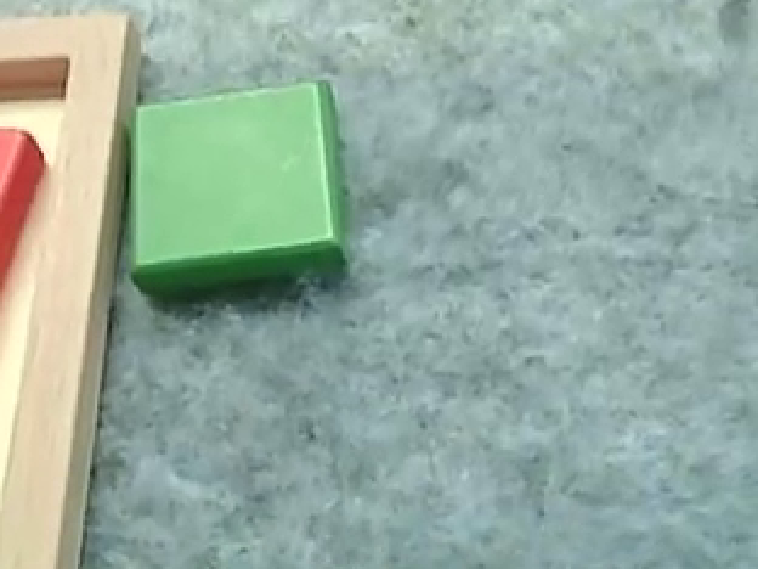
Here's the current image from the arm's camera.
What sign is the green square seen at (234, 176)'s horizontal offset from centre if leftward counts as positive, positive or negative? Positive
Is the pixel column number of the green square seen at (234, 176) higher than that of the image's centre column? No
